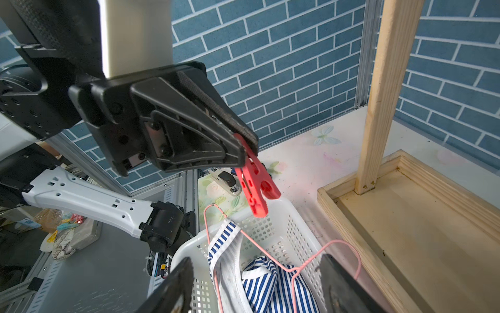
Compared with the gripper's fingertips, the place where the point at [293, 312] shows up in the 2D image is lower.
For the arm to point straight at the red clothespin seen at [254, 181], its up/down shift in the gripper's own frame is 3 centimeters up.
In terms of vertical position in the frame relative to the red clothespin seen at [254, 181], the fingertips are further down.
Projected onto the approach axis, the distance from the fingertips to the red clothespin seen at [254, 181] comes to 3 centimeters.
